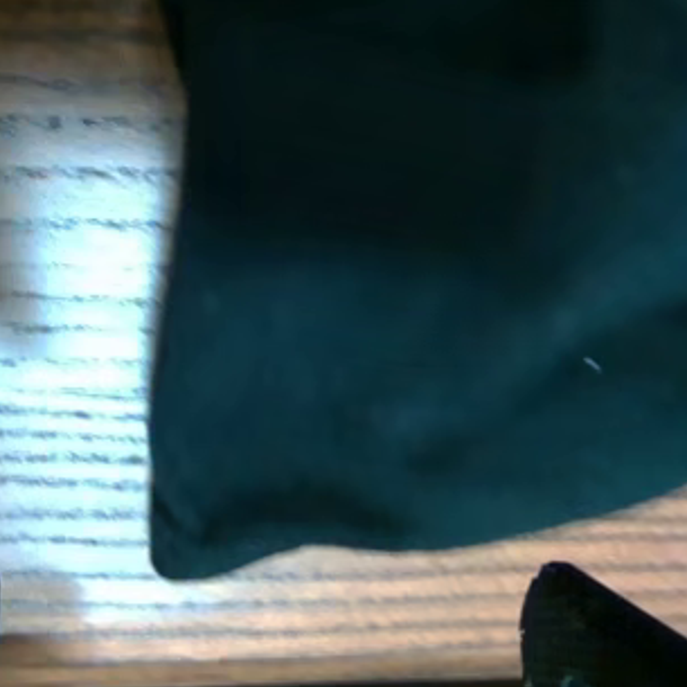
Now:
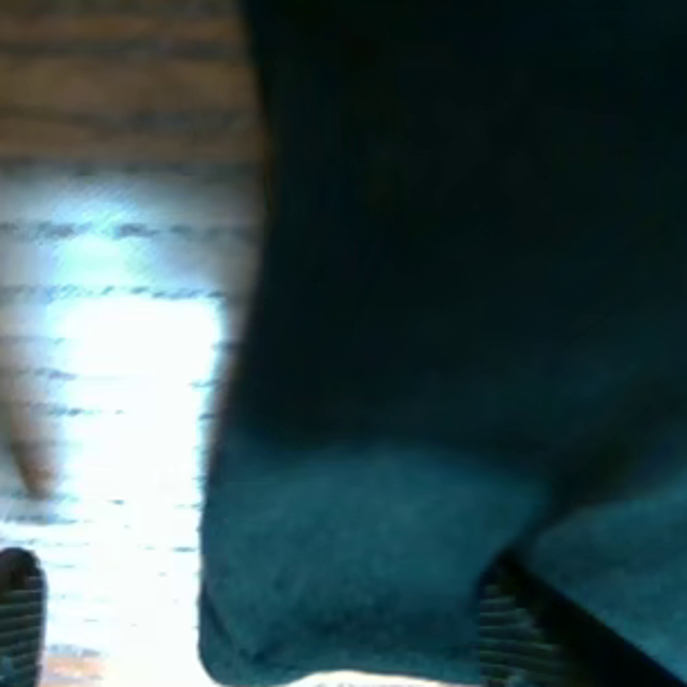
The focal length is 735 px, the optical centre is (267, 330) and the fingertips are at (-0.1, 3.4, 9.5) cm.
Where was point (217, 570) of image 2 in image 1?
[161, 462]
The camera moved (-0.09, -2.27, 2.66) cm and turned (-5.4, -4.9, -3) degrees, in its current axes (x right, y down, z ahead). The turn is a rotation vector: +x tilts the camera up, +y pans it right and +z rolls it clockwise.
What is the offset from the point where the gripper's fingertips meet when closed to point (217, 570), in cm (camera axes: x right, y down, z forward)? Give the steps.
Match in image 1: (161, 462)
Lens distortion: small
Corrected for the turn = (161, 462) rotated by (5.4, 4.9, 3) degrees = (221, 387)
Parallax in y = 387 - 570 = -183 px
Pixels from centre = 387 - 330 = 57 px
Depth = (focal length * move down - pixels from centre * move ahead) / parallax = (735 * (-2.27) - 57 * 2.66) / (-183) = (-1668.45 - 151.62) / (-183) = -1820.07 / (-183) = 9.9 cm
Right of the camera = (x - centre x) * depth / focal length = (217 - 267) * 9.9 / 735 = -0.7 cm
Down from the camera = (y - centre y) * depth / focal length = (570 - 330) * 9.9 / 735 = 3.2 cm
From the fingertips = (right, down, depth) - fingertips = (-0.7, 3.2, 9.9) - (-0.1, 3.4, 9.5) = (-0.6, -0.2, 0.4) cm
Between the fingers? yes
